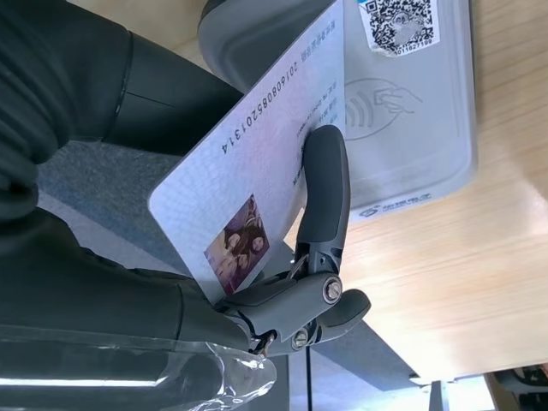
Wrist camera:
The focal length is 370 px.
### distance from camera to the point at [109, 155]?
1202 millimetres

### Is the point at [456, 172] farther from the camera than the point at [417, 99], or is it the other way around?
the point at [456, 172]

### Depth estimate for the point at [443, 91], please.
136 millimetres

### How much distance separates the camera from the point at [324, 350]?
2556 millimetres

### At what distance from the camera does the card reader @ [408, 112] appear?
144 millimetres

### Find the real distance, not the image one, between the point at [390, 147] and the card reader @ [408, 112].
18 millimetres

